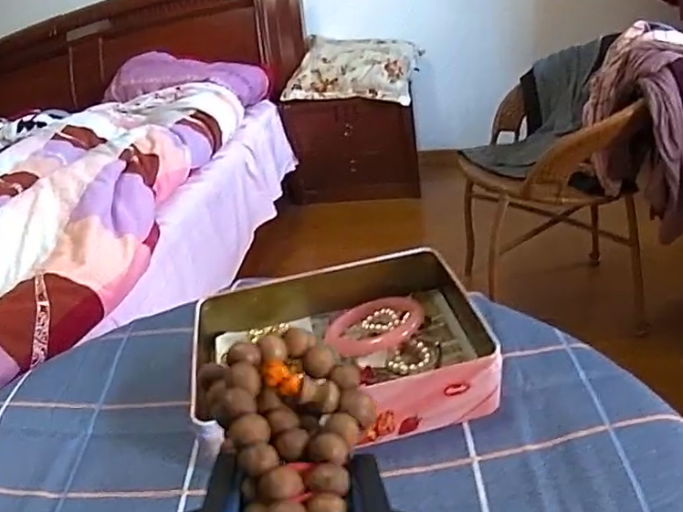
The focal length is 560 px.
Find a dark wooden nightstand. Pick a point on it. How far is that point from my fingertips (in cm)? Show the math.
Where the fingertips would meet: pixel (291, 484), depth ≈ 12.9 cm
Dark wooden nightstand: pixel (352, 145), depth ≈ 216.1 cm
Forward = object depth − fingertip depth = 216.1 − 12.9 = 203.2 cm
Right of the fingertips ≈ 26.1 cm
Down from the fingertips ≈ -78.0 cm
Straight-line distance = √(forward² + right² + down²) = √(203.2² + 26.1² + (-78.0)²) = 219.2 cm
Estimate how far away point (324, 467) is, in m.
0.108
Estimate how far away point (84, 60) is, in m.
2.308
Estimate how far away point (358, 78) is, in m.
2.003
